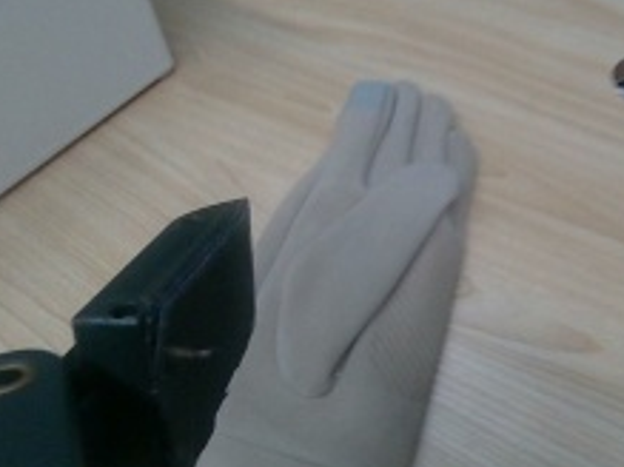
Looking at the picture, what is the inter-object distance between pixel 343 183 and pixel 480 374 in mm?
110

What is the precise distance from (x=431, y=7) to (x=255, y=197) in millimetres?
177

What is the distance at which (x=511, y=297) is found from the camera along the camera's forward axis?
0.770ft

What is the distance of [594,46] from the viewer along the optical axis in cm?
32.4

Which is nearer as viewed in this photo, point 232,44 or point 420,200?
point 420,200

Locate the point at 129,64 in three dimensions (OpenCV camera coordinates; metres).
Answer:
(-0.093, -0.088, 0.334)

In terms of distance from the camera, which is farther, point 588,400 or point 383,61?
point 383,61

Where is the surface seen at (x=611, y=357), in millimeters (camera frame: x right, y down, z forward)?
(108, 45, 213)

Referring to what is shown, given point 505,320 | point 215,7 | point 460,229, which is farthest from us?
point 215,7

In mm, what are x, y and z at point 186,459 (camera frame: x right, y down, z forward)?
(-14, 27, 77)

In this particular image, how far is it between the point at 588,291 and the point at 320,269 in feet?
0.354

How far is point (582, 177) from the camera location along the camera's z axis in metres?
0.267

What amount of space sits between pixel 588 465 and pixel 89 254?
21.5 centimetres

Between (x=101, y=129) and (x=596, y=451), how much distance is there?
0.276 m

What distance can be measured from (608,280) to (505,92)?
0.123m

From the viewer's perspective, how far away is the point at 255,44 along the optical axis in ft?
1.203

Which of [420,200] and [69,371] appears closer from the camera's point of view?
[69,371]

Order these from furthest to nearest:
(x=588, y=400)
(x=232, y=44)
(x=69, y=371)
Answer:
(x=232, y=44), (x=588, y=400), (x=69, y=371)

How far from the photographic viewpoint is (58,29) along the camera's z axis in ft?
0.972

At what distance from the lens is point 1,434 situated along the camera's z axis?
6.0 centimetres

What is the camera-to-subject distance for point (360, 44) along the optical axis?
1.159 ft

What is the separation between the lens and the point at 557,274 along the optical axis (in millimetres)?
238

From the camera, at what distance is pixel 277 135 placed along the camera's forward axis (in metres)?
0.314
